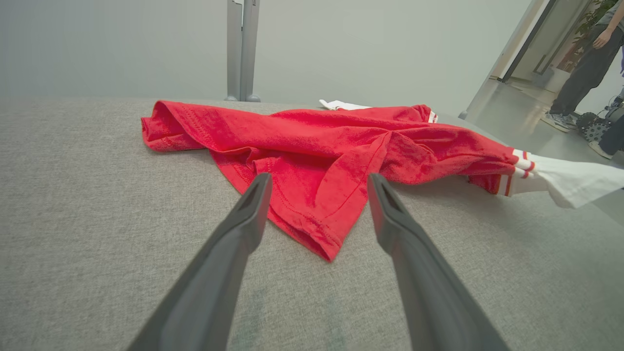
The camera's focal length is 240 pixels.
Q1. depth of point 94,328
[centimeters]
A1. 11.5 centimeters

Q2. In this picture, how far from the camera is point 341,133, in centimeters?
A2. 25.1 centimeters

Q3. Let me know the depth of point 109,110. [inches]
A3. 10.9 inches

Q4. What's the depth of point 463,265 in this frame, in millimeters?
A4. 205 millimeters

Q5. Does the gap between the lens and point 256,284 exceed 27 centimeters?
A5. No

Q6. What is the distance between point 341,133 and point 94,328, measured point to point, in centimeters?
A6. 23.2 centimeters

